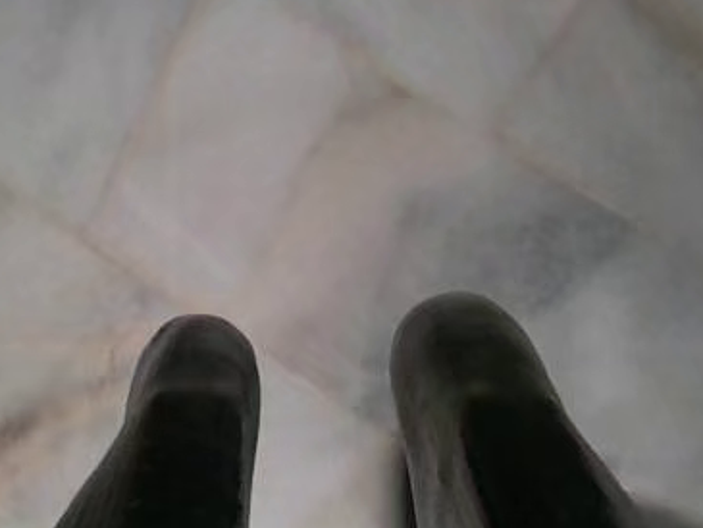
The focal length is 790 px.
Q: Let me know the depth of the surface at [626, 31]. (Unit: inches) A rough figure will do.
A: About 26 inches.
Q: Work out how far the surface at [640, 263] is from the camera's viewpoint. (Unit: inches) A rough figure will do.
A: About 26 inches.
Q: What is the distance between the camera and the surface at [624, 153]? (Unit: inches) A rough figure will do.
A: About 26 inches.
Q: So how far is the surface at [665, 303] from the surface at [626, 31]? (Unit: inches) A rough figure will do.
A: About 9 inches.
Q: How far is the surface at [513, 72] from where the picture was taken? (Unit: inches) A rough figure will do.
A: About 26 inches.
